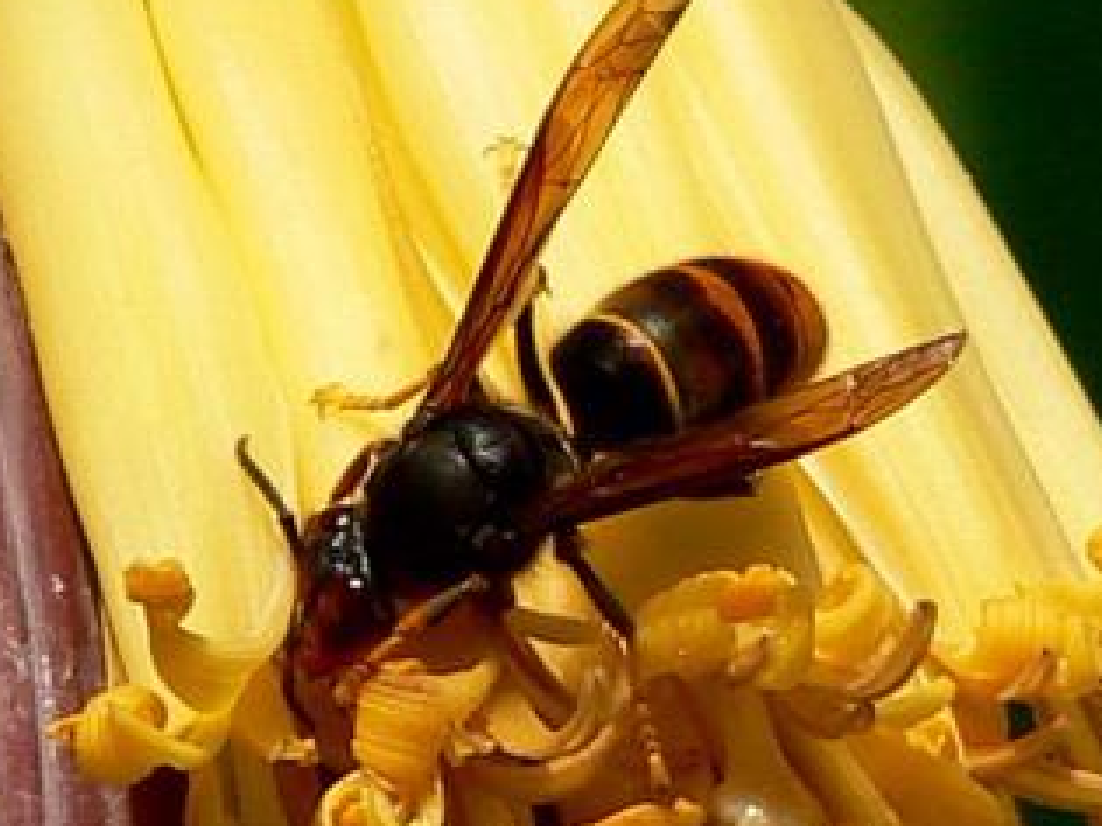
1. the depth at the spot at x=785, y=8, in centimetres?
Maybe 21.6 centimetres.
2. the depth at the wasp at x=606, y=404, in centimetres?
Maybe 20.3 centimetres.
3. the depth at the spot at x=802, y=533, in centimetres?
Maybe 20.6 centimetres.
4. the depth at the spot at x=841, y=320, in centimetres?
Maybe 21.0 centimetres.
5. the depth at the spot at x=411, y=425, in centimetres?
Maybe 20.1 centimetres.
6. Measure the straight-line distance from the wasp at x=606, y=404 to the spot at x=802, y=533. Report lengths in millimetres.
~8 millimetres
